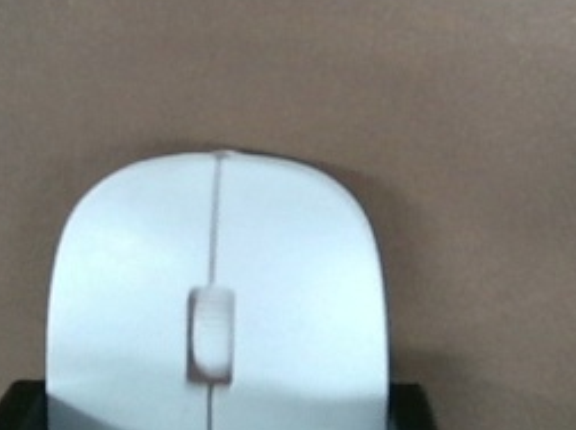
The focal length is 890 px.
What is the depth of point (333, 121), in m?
0.151
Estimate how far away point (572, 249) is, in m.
0.150
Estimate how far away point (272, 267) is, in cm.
14.1
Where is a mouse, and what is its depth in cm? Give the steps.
Position in the image: (215, 308)
Edge pixels: (48, 406), (385, 406)
Size in pixels = 385 - 48 = 337 px
Actual size ≈ 5.5 cm
Depth = focal length × actual size / size in pixels = 890 × 5.5 / 337 = 14.5 cm
